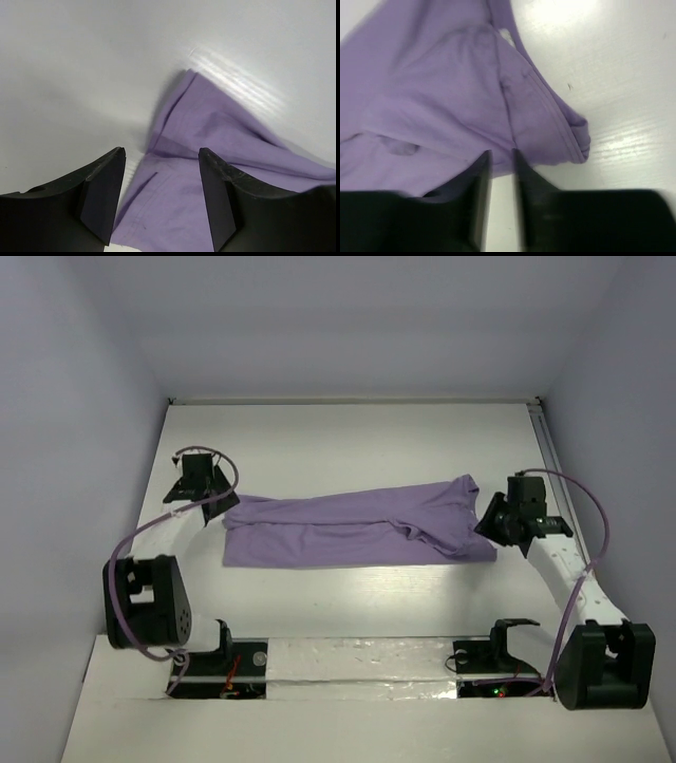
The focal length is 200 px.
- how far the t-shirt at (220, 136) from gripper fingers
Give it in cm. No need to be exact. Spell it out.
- nine centimetres
